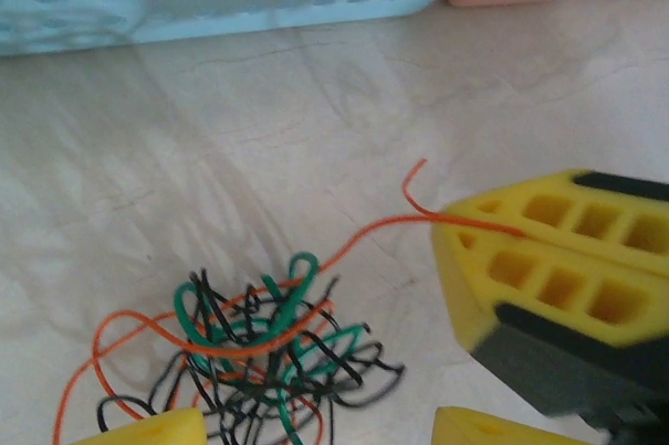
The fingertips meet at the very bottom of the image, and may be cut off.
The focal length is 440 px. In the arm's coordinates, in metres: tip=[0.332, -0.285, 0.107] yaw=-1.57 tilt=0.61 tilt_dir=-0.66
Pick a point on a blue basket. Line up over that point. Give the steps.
Blue basket: pixel (6, 27)
Going straight down, the gripper lands at: (240, 366)
Error right in the image ≈ -0.069 m
Error up in the image ≈ 0.102 m
Image right, in the arm's axes = (cos(yaw), sin(yaw)) = (cos(-1.57), sin(-1.57)) = (0.001, -1.000)
Image up, in the arm's axes = (-sin(yaw), cos(yaw)) = (1.000, 0.001)
Move = error right · image right + error up · image up = -0.069 · (0.001, -1.000) + 0.102 · (1.000, 0.001) = (0.102, 0.069) m
Target = tip + move = (0.332, -0.285) + (0.102, 0.069) = (0.434, -0.216) m
Distance to move = √(0.102² + 0.069²) = 0.123 m
Lined up before moving (within 0.02 m)? 0.123 ≥ 0.02, so no
